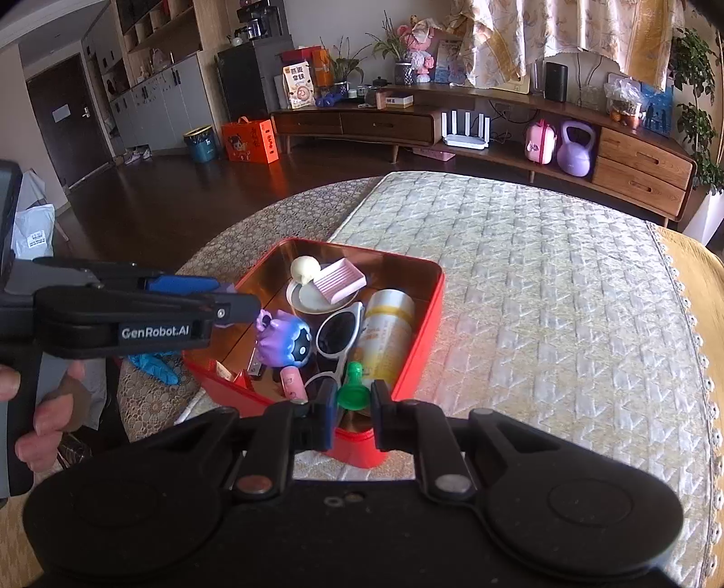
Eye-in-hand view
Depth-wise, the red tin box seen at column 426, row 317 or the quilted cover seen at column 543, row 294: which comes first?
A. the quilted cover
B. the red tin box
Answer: B
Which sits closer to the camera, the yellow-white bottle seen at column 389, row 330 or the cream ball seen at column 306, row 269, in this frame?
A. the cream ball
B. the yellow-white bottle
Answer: B
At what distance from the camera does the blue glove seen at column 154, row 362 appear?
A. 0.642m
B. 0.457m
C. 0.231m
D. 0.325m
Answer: D
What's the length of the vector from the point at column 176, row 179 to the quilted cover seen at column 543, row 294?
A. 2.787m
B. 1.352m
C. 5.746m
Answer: A
